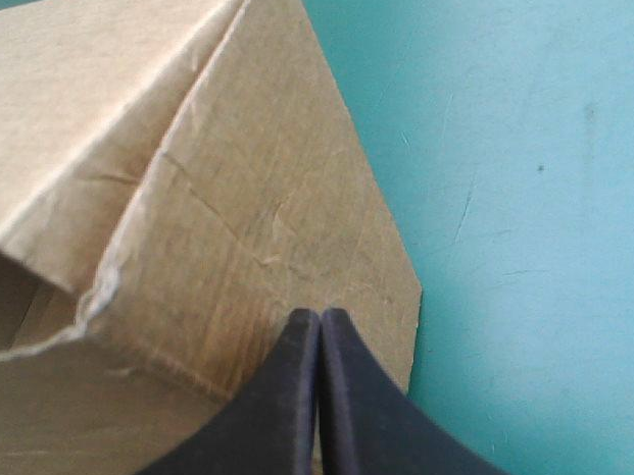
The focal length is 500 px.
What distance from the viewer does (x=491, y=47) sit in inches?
11.24

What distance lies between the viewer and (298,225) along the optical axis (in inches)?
5.17

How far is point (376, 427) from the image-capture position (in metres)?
0.074

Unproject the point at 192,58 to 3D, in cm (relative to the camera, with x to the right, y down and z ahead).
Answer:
(-2.4, -3.4, 9.6)

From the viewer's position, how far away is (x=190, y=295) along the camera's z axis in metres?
0.093

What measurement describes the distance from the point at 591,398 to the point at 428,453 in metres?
0.179

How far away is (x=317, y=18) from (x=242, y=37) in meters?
0.267

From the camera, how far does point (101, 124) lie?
8.2 centimetres

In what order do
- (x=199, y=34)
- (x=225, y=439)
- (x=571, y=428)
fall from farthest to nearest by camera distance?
(x=571, y=428)
(x=199, y=34)
(x=225, y=439)

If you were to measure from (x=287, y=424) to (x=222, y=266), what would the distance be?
38mm

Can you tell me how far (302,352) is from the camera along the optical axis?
0.317 ft

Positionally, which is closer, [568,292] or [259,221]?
[259,221]

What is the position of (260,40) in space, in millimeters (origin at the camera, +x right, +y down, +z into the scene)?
(-13, -45, 113)

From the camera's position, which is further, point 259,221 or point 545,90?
point 545,90

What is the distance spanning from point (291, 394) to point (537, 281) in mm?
186

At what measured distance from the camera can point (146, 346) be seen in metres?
0.084

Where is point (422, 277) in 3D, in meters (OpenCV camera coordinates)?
(0.053, 0.020, 0.258)

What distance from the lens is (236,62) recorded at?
105 mm

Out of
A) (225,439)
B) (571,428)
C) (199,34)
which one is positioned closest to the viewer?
(225,439)

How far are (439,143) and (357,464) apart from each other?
0.784 ft

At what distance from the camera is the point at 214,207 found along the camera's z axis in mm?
100

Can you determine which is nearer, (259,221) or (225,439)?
(225,439)

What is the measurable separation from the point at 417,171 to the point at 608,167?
0.298 ft
